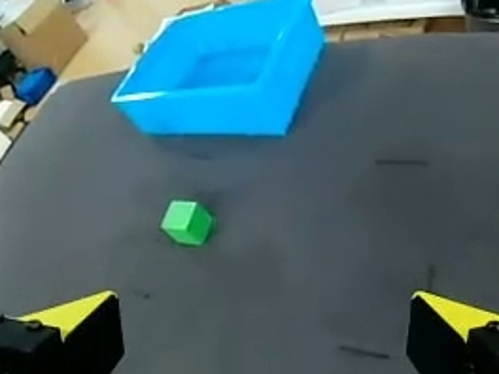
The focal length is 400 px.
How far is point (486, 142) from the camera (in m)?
0.304
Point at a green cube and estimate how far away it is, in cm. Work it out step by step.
Pixel: (188, 223)
Edge pixels: (166, 212), (210, 234)
Span in the image = √((210 - 166)² + (234 - 212)²) = 49 px
Actual span ≈ 4.5 cm
Depth = focal length · actual span / span in the image = 400 · 4.5 / 49 = 36.7 cm
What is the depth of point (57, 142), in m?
0.614
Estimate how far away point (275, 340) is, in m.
0.273
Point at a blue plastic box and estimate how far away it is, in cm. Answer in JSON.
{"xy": [225, 68], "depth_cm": 52.8}
